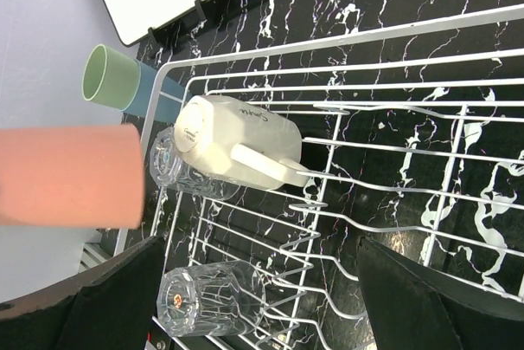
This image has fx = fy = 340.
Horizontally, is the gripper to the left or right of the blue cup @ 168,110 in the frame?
Right.

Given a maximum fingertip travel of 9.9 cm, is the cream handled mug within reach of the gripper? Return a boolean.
False

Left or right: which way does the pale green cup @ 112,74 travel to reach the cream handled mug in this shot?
Right.

